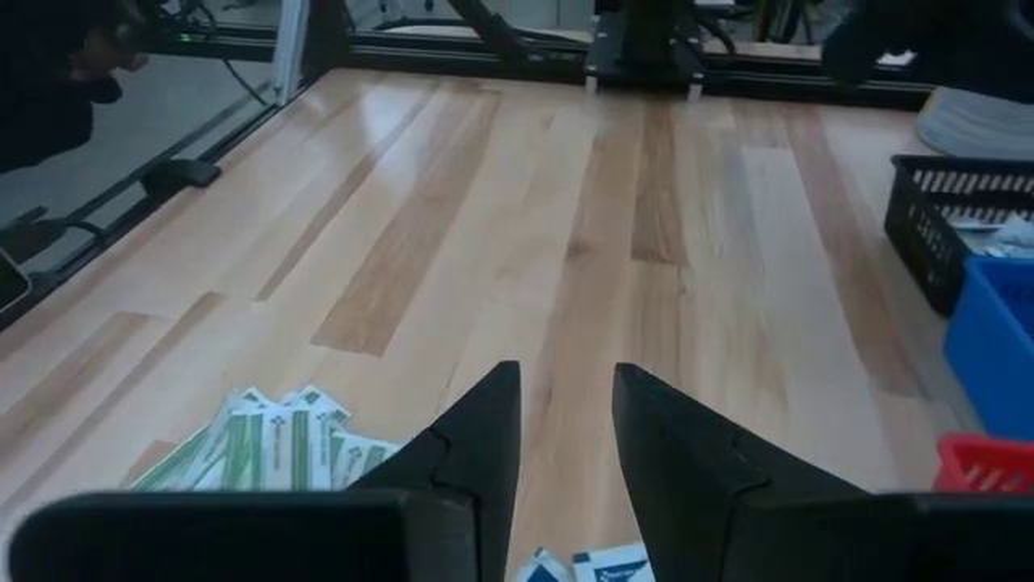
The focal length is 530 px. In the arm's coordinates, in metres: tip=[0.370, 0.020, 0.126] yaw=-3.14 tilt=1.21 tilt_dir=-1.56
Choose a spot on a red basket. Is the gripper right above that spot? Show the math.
Red basket: pixel (986, 463)
Going straight down, the gripper lands: below the image
Offset right in the image ~ 0.160 m
Offset up in the image ~ 0.034 m
Image right, in the arm's axes = (cos(yaw), sin(yaw)) = (cos(-3.14), sin(-3.14)) = (-1.000, -0.002)
Image up, in the arm's axes = (-sin(yaw), cos(yaw)) = (0.002, -1.000)
Move = offset right * image right + offset up * image up = 0.160 * (-1.000, -0.002) + 0.034 * (0.002, -1.000) = (-0.160, -0.034) m
New position = tip + move = (0.370, 0.020) + (-0.160, -0.034) = (0.210, -0.014) m
Length of the move = sqrt((-0.160)**2 + (-0.034)**2) = 0.164 m
Lined up (within 0.02 m)? 0.164 >= 0.02, so no
